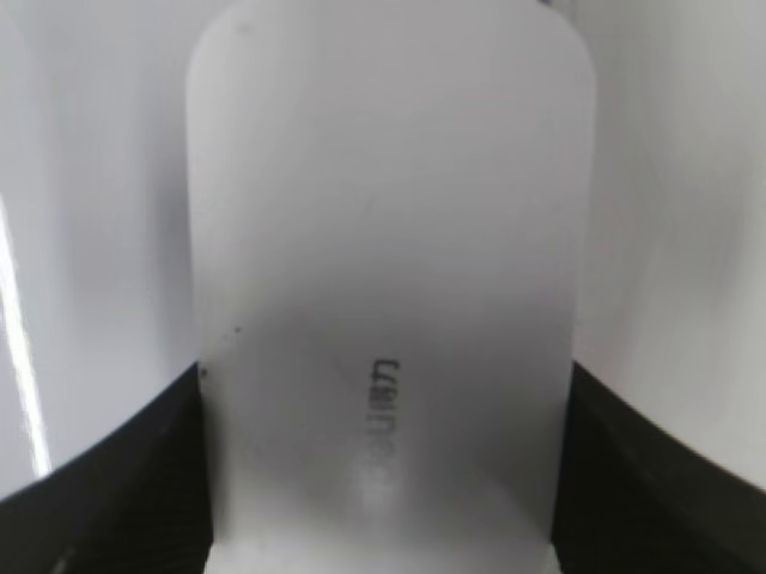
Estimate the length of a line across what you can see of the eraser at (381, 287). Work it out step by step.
Physical size ≈ 6.0 cm
Endpoints: (194, 287), (575, 287)
Size in pixels = 575 - 194 = 381 px
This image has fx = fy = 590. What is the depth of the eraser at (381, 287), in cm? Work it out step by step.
Depth = focal length * physical size / size in pixels = 590 * 6.0 / 381 = 9.3 cm
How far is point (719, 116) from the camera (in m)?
0.128
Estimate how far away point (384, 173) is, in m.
0.087
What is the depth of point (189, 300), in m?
0.135
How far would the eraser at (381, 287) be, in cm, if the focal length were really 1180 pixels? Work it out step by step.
Depth = focal length * physical size / size in pixels = 1180 * 6.0 / 381 = 18.6 cm
